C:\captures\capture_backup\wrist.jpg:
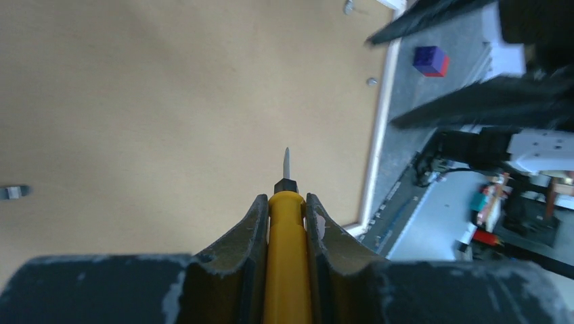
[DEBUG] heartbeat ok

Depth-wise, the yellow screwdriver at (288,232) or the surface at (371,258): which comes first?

the surface at (371,258)

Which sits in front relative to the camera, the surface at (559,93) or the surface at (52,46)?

the surface at (559,93)

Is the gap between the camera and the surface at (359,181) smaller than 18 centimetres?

no

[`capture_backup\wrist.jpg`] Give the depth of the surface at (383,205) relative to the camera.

51.2 centimetres

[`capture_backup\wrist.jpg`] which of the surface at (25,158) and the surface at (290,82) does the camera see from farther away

the surface at (290,82)

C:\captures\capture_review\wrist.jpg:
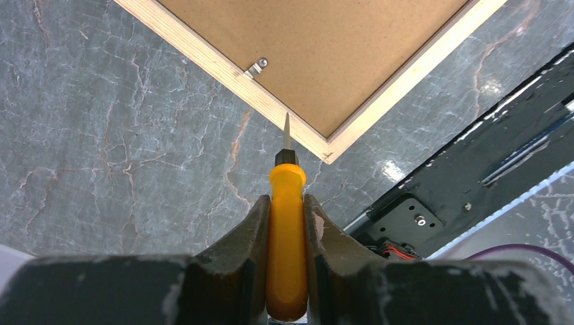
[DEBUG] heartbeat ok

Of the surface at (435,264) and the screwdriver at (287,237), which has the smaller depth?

the surface at (435,264)

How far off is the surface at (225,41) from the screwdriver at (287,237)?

16.3 centimetres

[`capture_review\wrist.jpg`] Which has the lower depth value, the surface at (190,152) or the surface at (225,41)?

the surface at (225,41)

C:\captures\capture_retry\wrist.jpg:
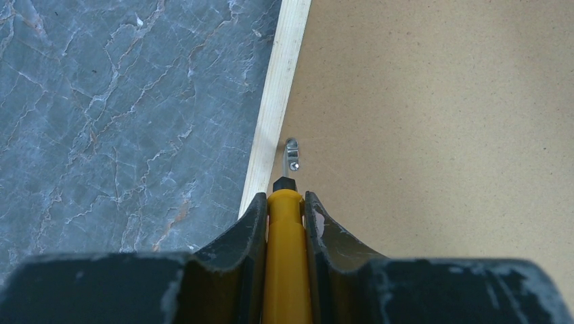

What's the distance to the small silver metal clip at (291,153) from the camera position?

20.0 centimetres

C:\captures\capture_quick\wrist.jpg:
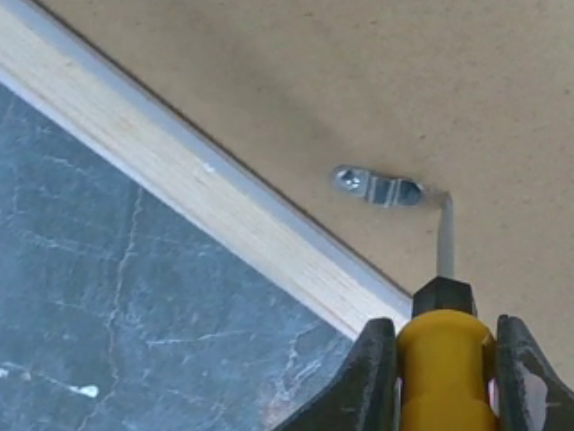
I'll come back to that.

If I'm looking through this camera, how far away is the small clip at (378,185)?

19.6 centimetres

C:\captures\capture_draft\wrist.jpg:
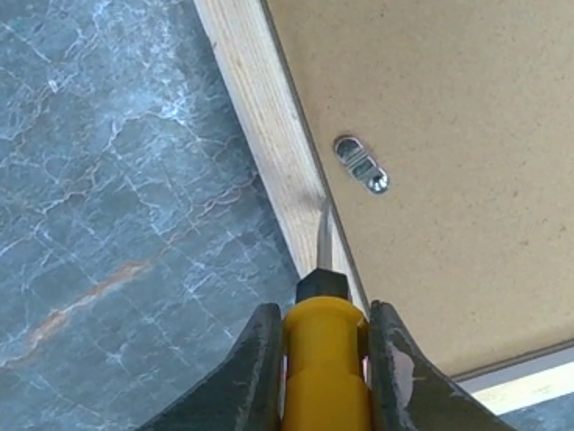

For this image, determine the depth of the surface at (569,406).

27.3 centimetres

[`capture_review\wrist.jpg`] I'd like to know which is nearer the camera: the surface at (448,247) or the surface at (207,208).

the surface at (207,208)

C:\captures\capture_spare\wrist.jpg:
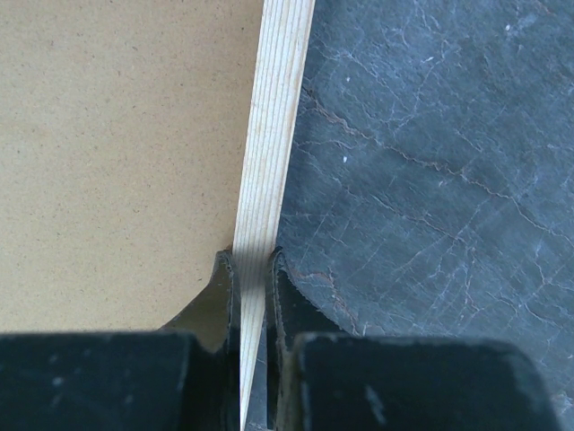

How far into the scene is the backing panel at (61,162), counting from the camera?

14.4 centimetres

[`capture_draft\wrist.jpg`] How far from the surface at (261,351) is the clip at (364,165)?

10.4 centimetres

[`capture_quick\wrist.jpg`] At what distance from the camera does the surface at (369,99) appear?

18.7 centimetres

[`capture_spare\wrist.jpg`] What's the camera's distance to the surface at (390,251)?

16.6 centimetres

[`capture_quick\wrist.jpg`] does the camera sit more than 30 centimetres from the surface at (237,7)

no

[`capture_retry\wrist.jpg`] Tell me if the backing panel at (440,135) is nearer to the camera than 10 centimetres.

no

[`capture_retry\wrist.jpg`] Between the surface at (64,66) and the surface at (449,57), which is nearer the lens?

the surface at (449,57)

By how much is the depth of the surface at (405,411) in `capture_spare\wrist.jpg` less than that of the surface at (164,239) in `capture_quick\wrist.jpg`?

18.9 centimetres

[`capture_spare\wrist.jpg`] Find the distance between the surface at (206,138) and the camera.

14.4 centimetres

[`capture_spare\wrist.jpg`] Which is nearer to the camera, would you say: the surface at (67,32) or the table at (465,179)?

the surface at (67,32)

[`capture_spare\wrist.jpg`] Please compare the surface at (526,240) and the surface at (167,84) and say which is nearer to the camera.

the surface at (167,84)

